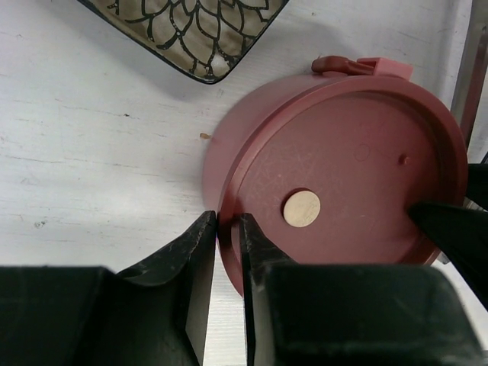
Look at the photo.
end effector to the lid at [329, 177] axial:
2.2 centimetres
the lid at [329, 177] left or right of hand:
right
